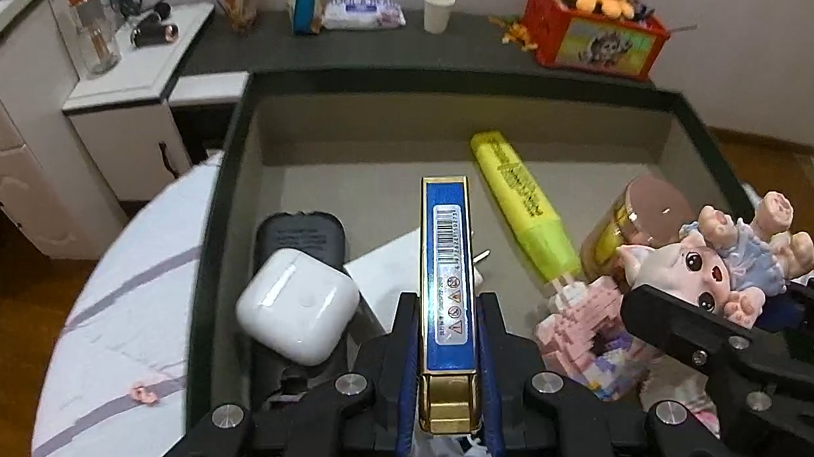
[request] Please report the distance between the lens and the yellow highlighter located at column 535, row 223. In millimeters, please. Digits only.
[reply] 207
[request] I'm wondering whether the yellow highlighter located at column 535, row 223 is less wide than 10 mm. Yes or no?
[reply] No.
